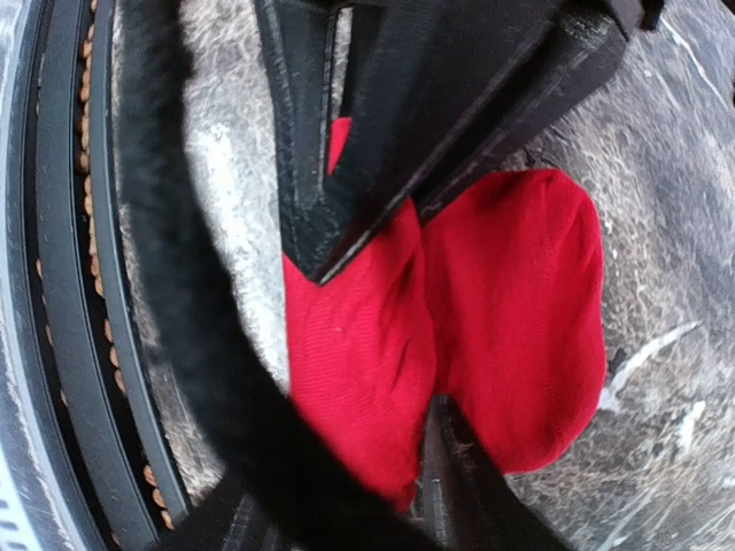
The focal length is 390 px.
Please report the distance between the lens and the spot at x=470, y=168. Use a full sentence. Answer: The camera depth at the spot at x=470, y=168 is 0.071 meters.
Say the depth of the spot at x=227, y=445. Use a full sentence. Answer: From where the picture was taken, the spot at x=227, y=445 is about 0.105 meters away.
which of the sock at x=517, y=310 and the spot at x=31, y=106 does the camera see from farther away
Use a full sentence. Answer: Of the sock at x=517, y=310 and the spot at x=31, y=106, the one with the larger depth is the spot at x=31, y=106.
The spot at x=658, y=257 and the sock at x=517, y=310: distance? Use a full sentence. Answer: From the spot at x=658, y=257 to the sock at x=517, y=310 it is 0.061 meters.
